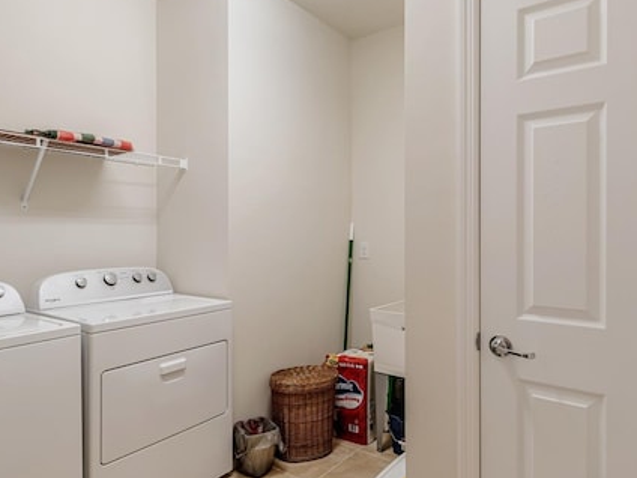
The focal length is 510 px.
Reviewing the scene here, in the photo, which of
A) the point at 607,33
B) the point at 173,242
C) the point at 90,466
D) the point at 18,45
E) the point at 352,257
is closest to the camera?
the point at 607,33

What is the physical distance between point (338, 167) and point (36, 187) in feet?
6.07

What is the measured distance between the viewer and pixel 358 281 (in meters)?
3.59

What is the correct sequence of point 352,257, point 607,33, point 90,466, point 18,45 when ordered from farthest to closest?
point 352,257
point 18,45
point 90,466
point 607,33

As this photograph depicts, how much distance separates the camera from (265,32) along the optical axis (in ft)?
9.45

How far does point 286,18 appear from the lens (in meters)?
3.03

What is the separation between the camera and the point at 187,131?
112 inches

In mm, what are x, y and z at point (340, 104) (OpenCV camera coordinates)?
(151, -939, 3509)

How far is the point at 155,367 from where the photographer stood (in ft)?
7.18

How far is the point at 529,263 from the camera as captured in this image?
1534 mm

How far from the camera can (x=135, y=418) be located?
83.8 inches

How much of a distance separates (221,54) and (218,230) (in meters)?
0.94

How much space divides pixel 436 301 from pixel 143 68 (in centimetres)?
225

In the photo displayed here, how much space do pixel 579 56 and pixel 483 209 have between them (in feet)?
1.67

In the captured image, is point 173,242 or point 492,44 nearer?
point 492,44

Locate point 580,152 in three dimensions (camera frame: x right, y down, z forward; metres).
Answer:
(0.75, -0.25, 1.44)

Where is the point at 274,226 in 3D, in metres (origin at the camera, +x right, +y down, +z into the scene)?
(-0.26, -0.08, 2.96)

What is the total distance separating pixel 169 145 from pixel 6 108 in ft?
2.74

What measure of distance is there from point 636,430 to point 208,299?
1.92 metres

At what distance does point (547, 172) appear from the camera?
4.89 feet

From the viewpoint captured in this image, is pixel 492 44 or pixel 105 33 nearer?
pixel 492 44

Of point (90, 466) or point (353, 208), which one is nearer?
point (90, 466)

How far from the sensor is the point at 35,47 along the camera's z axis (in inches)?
96.6
